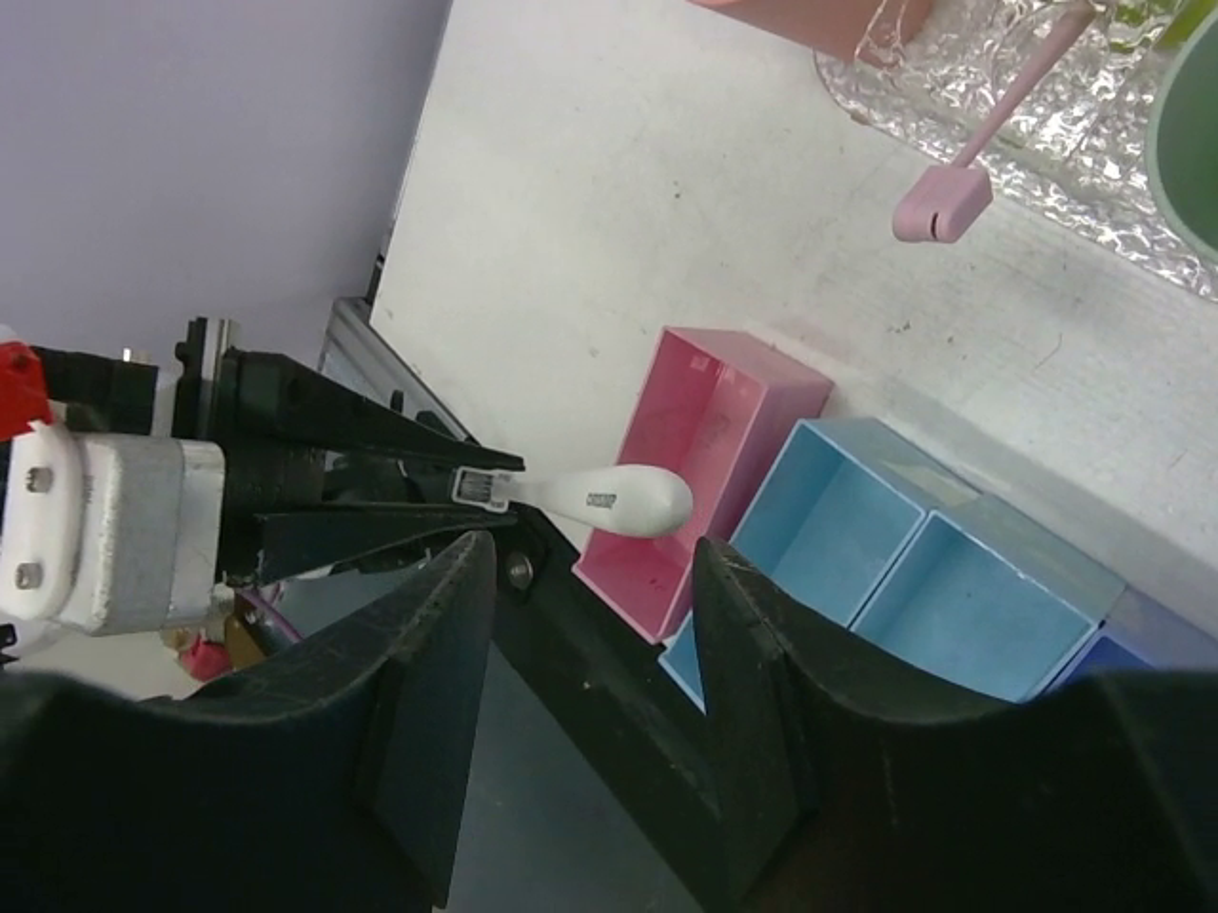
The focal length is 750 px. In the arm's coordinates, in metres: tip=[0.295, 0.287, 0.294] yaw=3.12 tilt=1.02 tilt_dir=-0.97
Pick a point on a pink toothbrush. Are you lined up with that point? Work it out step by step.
Pink toothbrush: pixel (948, 194)
Where the gripper would land if lowered vertically: (634, 537)
Error right in the picture ≈ 0.010 m
Error up in the picture ≈ 0.094 m
Picture right, in the arm's axes = (cos(yaw), sin(yaw)) = (cos(3.12), sin(3.12)) = (-1.000, 0.022)
Picture up, in the arm's axes = (-sin(yaw), cos(yaw)) = (-0.022, -1.000)
Move = error right × picture right + error up × picture up = 0.010 × (-1.000, 0.022) + 0.094 × (-0.022, -1.000) = (-0.012, -0.094) m
New position = tip + move = (0.295, 0.287) + (-0.012, -0.094) = (0.283, 0.193) m
Distance to move = √((-0.012)² + (-0.094)²) = 0.095 m
Lined up (within 0.02 m)? 0.095 ≥ 0.02, so no
